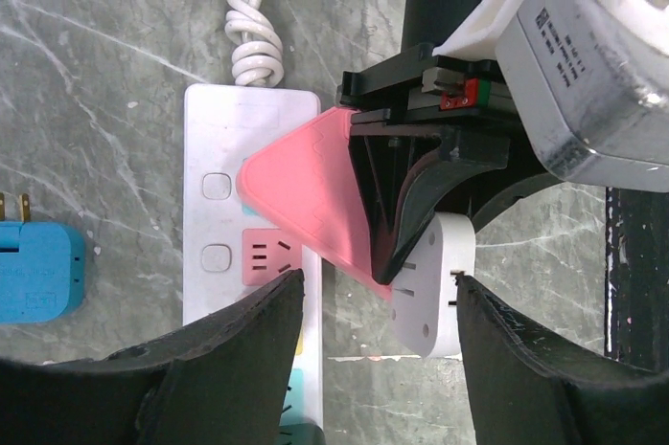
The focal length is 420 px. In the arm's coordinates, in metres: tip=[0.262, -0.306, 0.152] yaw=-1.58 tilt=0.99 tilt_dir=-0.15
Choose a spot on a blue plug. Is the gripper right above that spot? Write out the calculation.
Blue plug: pixel (37, 249)
Going straight down, the gripper lands at: (347, 274)
Offset right in the picture: about -0.177 m
Offset up in the picture: about 0.013 m
Picture right, in the arm's axes = (cos(yaw), sin(yaw)) = (cos(-1.58), sin(-1.58)) = (-0.009, -1.000)
Picture up, in the arm's axes = (-sin(yaw), cos(yaw)) = (1.000, -0.009)
Move = offset right * picture right + offset up * picture up = -0.177 * (-0.009, -1.000) + 0.013 * (1.000, -0.009) = (0.015, 0.177) m
New position = tip + move = (0.262, -0.306) + (0.015, 0.177) = (0.277, -0.129) m
Distance to move = sqrt(0.015^2 + 0.177^2) = 0.178 m
Lined up (within 0.02 m)? 0.178 >= 0.02, so no
